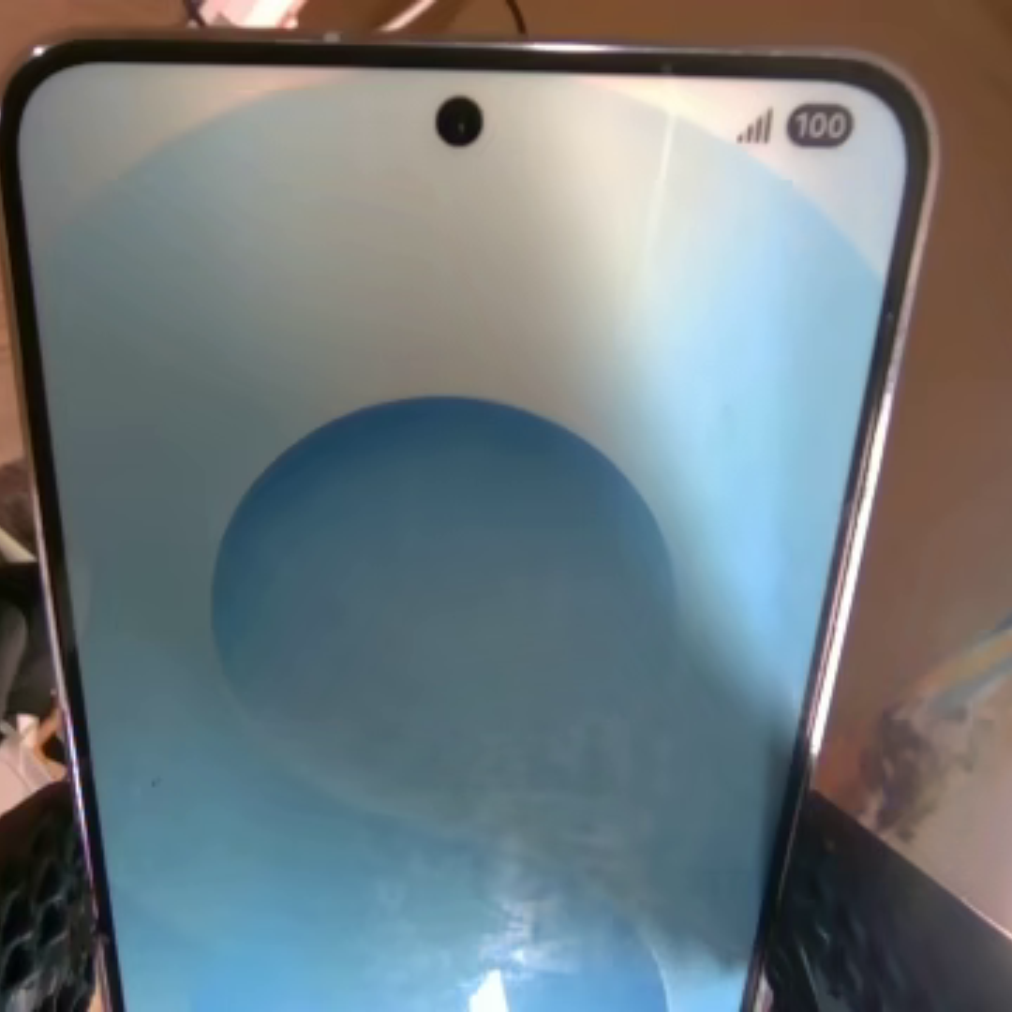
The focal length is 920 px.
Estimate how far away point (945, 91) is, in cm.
75.7
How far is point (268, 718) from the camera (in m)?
0.088
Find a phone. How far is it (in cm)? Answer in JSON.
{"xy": [462, 296], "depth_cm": 7.3}
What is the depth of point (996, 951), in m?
0.061
